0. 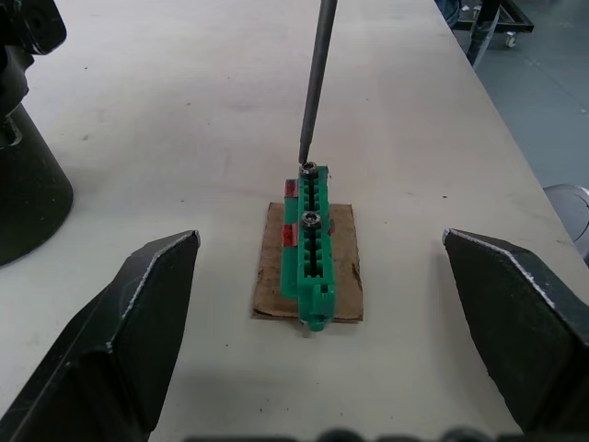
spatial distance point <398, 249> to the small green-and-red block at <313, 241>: 30 millimetres.
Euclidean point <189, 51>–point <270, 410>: 179 millimetres.
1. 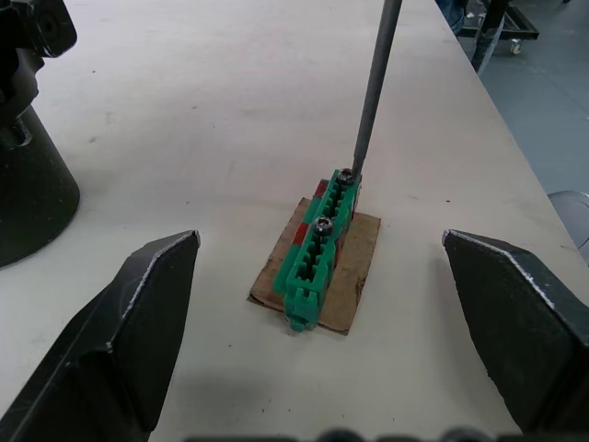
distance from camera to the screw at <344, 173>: 101 millimetres.
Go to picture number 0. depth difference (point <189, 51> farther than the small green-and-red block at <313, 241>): 98 millimetres.
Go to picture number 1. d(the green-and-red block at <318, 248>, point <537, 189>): 88 millimetres.
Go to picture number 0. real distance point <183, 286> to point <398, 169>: 83 millimetres.
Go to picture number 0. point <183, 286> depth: 90 millimetres.
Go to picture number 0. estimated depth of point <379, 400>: 79 millimetres.
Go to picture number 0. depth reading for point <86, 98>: 159 millimetres.
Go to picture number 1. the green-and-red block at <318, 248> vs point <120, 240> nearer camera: The green-and-red block at <318, 248>.
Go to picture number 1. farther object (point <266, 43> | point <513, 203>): Point <266, 43>.
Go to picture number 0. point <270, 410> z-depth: 78 millimetres.
